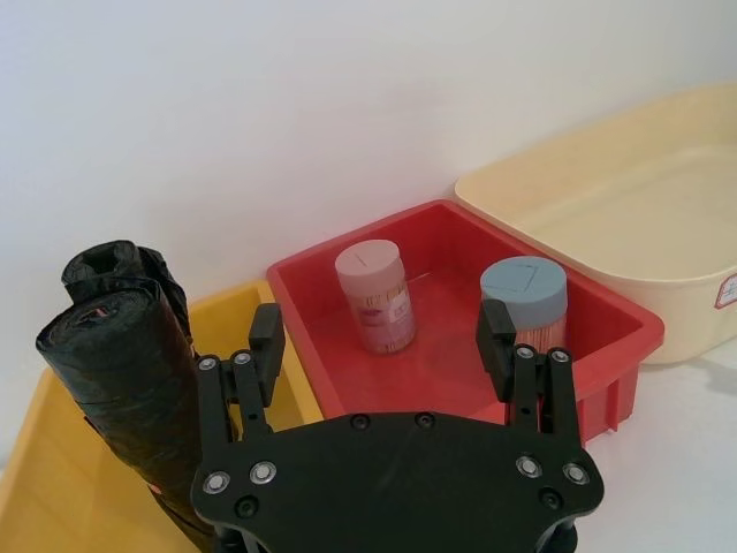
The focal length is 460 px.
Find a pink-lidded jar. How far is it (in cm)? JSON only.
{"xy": [370, 267], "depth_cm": 33.5}
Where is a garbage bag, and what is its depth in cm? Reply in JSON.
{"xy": [119, 348], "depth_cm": 17.4}
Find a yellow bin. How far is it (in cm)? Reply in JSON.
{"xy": [70, 498], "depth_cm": 29.1}
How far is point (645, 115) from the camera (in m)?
0.504
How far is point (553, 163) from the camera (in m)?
0.486
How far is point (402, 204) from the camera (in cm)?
43.6
